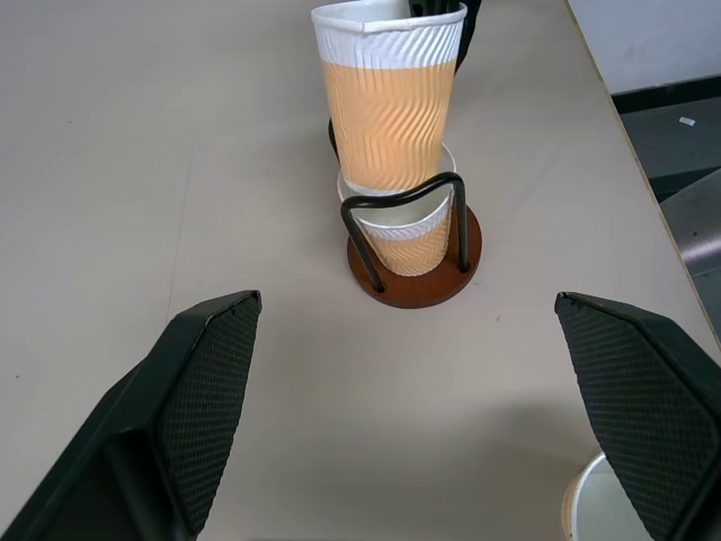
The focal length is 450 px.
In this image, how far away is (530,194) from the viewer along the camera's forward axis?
0.339m

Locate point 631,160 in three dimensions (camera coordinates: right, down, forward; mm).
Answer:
(205, -86, 333)

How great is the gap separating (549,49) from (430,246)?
24.3 centimetres

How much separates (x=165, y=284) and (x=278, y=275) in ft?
0.343

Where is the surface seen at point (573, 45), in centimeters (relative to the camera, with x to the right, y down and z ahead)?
(18.7, -20.0, 38.5)

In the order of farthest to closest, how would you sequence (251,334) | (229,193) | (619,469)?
(229,193) > (251,334) > (619,469)

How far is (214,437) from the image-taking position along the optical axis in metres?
0.075

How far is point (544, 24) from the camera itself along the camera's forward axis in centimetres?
40.1

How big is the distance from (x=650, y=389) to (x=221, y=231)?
363mm

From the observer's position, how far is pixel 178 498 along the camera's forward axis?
0.065 m

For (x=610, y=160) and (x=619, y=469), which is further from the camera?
(x=610, y=160)

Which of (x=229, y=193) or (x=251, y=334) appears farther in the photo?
(x=229, y=193)

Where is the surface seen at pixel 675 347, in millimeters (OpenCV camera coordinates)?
(50, 12, 69)

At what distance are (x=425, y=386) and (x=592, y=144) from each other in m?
0.229

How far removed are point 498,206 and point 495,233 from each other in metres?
0.024

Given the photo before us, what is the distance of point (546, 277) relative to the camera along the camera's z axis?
312 mm

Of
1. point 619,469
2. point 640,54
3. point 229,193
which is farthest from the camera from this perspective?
point 640,54

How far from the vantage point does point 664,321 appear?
7.5cm

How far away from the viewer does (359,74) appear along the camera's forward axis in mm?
187

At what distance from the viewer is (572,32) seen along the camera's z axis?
392 millimetres

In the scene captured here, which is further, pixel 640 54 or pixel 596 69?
pixel 640 54

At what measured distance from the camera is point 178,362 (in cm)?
6.7

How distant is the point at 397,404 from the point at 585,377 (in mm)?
220
